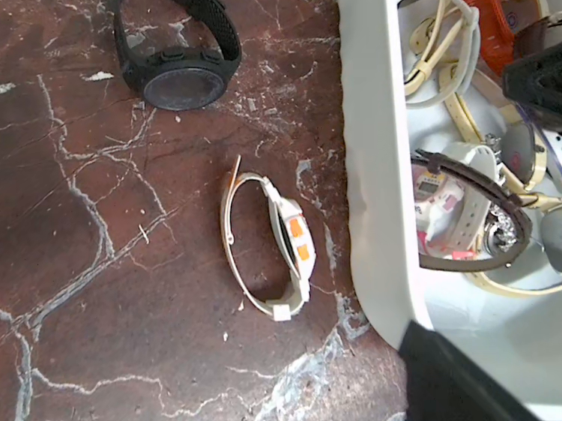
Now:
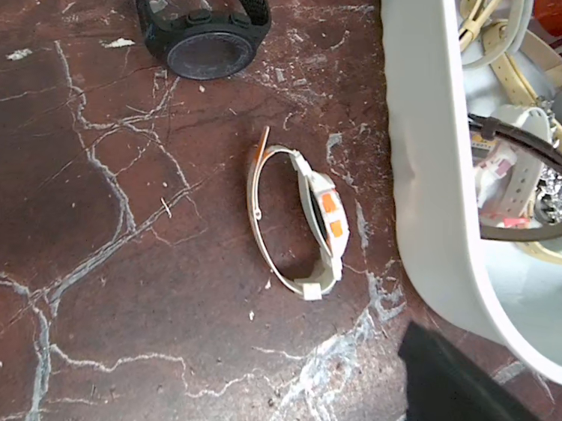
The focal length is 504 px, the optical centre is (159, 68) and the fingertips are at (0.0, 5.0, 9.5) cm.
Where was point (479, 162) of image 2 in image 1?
[429, 197]
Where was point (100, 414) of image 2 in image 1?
out of view
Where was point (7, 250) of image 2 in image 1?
out of view
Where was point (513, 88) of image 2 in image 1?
[463, 126]
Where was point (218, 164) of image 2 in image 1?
[193, 191]
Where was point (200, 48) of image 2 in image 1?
[175, 81]
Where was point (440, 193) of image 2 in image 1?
[386, 225]
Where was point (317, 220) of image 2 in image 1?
[286, 244]
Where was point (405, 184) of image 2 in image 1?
[358, 216]
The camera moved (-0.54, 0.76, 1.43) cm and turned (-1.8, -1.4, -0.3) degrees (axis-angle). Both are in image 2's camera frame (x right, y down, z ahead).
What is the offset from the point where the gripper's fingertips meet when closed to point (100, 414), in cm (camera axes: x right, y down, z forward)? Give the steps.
Same point in image 1: out of view, so can't triangulate
Depth by eye: about 21.2 cm
Right of the camera: about -2.5 cm
Down from the camera: about 13.7 cm
From the fingertips = (right, down, depth) - fingertips = (-2.5, 13.7, 21.2) - (0.0, 5.0, 9.5) = (-2.5, 8.7, 11.7) cm
If I closed now, would that point be between the fingertips? no
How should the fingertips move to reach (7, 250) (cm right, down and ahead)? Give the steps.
Same point in image 1: out of view, so can't triangulate
Depth by eye: about 22.2 cm
Right of the camera: about -6.7 cm
Down from the camera: about 7.5 cm
From the fingertips = (right, down, depth) - fingertips = (-6.7, 7.5, 22.2) - (0.0, 5.0, 9.5) = (-6.7, 2.5, 12.7) cm
If I closed now, would that point be between the fingertips? no
